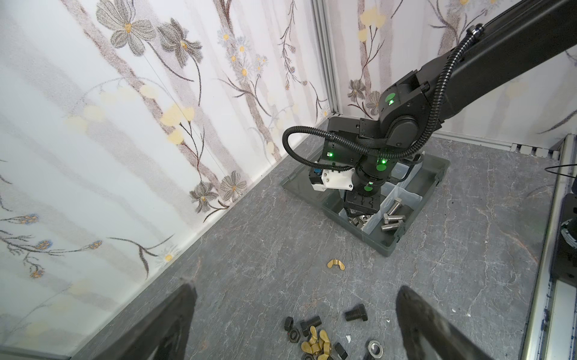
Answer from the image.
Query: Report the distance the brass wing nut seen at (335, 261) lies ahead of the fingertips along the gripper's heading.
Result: 27.1 cm
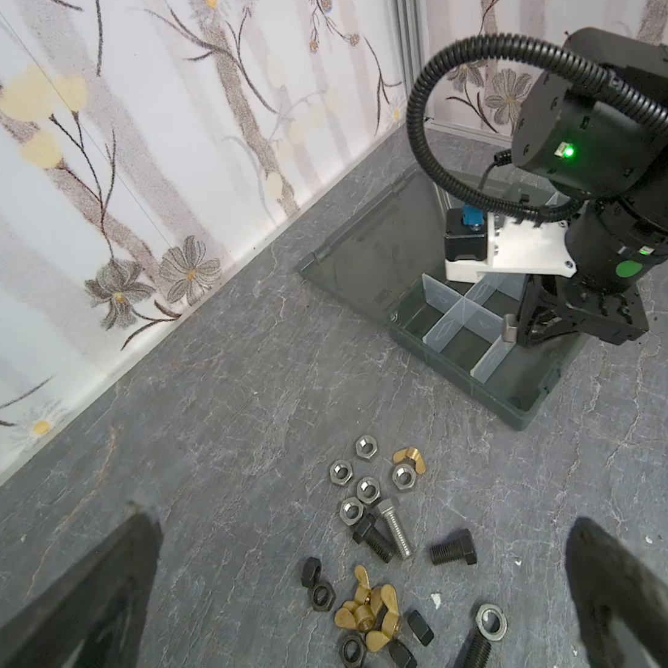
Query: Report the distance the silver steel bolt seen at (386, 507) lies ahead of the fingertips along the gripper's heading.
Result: 21.4 cm
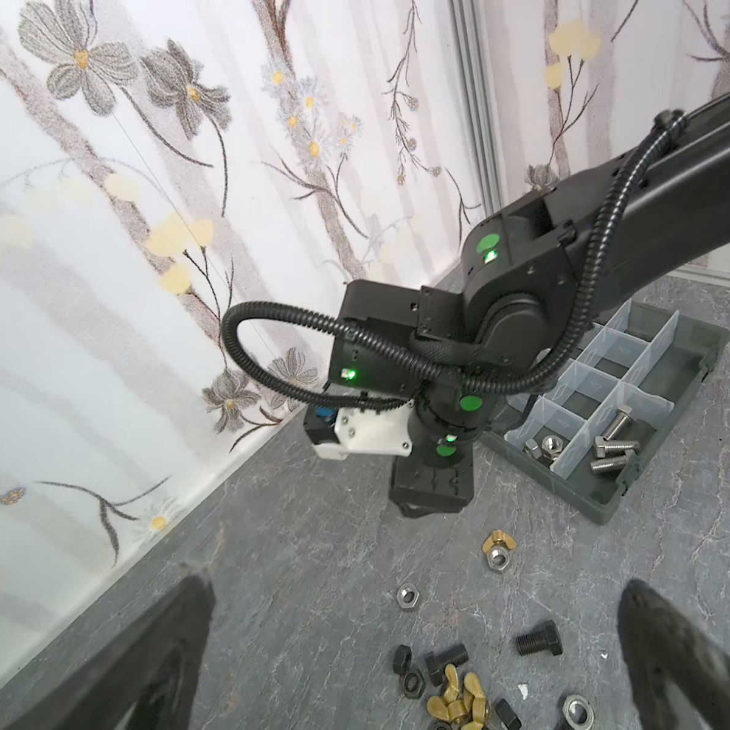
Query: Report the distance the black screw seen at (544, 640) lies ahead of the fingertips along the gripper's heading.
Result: 16.7 cm
